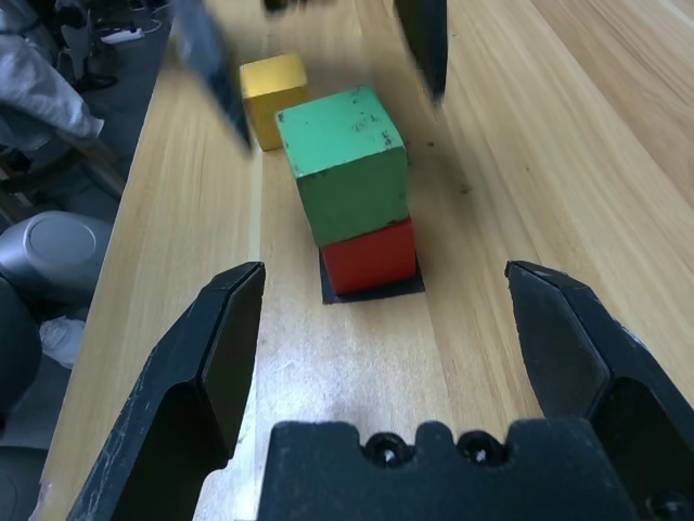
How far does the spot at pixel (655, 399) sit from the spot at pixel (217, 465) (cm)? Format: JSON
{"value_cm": 9}
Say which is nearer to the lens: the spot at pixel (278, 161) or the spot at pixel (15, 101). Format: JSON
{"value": "spot at pixel (278, 161)"}
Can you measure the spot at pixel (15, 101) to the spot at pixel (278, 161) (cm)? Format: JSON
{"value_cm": 118}
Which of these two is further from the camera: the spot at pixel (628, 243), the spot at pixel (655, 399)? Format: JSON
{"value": "spot at pixel (628, 243)"}
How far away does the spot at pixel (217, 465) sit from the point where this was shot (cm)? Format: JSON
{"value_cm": 9}
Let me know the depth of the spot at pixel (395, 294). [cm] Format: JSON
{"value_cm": 20}
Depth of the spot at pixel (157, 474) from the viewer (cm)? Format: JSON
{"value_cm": 7}
